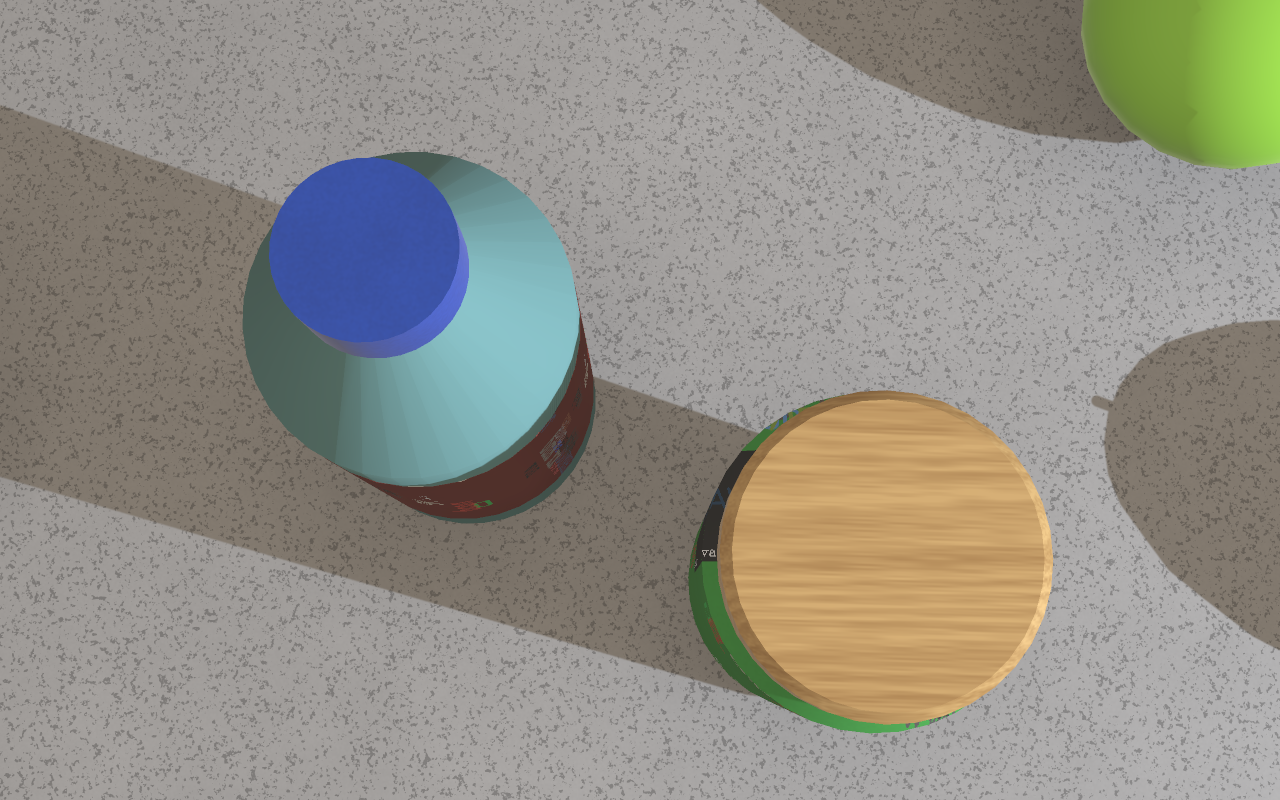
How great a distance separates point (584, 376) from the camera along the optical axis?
1.046 feet

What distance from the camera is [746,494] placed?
0.256 m

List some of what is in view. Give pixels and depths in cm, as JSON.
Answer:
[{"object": "jar", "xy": [872, 562], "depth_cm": 25.4}]

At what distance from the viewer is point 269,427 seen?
378mm

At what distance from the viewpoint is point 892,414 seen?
0.259m

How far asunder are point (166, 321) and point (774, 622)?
20.3cm

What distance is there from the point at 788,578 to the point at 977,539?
0.033 metres

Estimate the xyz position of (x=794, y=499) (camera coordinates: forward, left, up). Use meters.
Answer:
(0.256, -0.027, -0.017)

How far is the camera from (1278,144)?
1.130ft

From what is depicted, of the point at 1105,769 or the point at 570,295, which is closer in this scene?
the point at 570,295

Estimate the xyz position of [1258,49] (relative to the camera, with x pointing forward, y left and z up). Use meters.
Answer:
(0.327, -0.136, 0.077)

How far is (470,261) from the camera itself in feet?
0.827

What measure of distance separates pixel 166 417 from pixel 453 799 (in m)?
0.121

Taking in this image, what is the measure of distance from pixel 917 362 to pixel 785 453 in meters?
0.132

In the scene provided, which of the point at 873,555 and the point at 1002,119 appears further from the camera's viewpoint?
the point at 1002,119

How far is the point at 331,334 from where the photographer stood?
0.231 metres

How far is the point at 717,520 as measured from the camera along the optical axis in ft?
0.898

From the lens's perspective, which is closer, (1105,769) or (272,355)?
(272,355)
